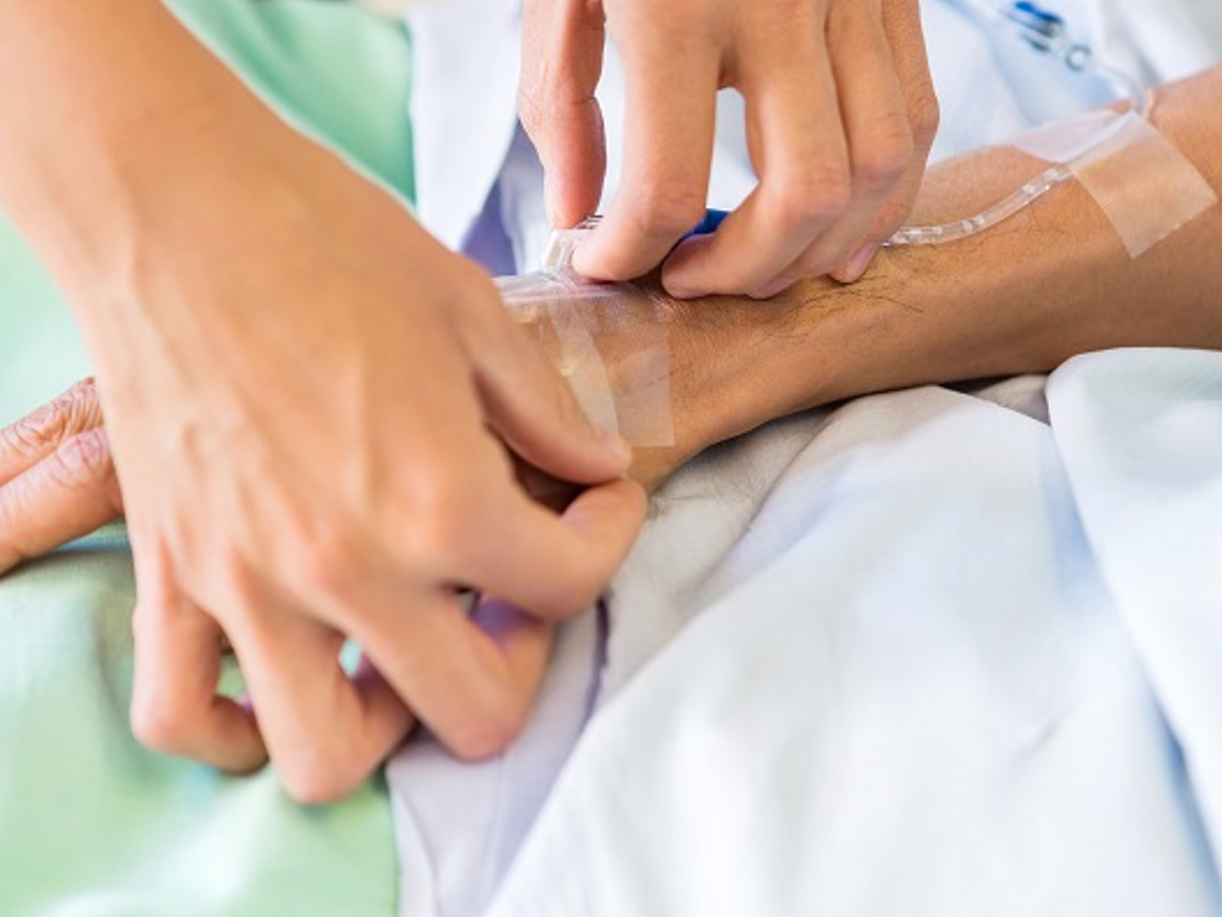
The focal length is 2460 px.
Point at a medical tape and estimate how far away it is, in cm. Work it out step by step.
Pixel: (1125, 172)
Opposite edges: (1038, 128), (1200, 214)
Size in pixels = √((1200 - 1038)² + (214 - 128)²) = 183 px
Actual size ≈ 5.0 cm
Depth = focal length · actual size / size in pixels = 2460 · 5.0 / 183 = 67.2 cm
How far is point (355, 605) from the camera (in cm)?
48.5
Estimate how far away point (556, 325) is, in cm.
59.6
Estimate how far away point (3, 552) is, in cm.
55.9
